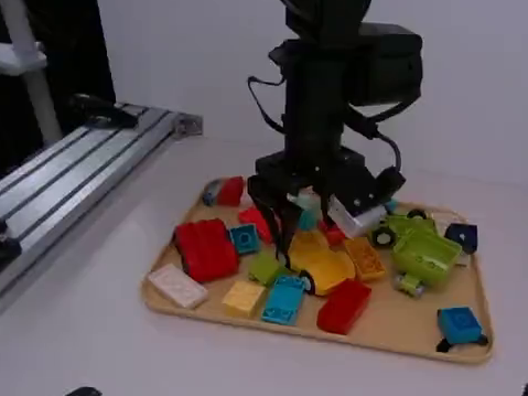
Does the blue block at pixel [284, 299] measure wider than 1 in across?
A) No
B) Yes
B
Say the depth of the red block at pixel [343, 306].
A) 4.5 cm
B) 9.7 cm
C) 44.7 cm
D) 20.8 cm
C
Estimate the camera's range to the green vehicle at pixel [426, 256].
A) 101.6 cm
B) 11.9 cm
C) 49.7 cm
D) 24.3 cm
C
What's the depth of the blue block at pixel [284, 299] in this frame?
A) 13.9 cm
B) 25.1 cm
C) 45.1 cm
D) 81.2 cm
C
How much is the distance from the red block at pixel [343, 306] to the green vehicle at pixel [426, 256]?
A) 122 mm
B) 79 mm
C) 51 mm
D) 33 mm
A
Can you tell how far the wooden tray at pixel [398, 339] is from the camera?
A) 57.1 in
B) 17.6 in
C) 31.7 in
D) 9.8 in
B
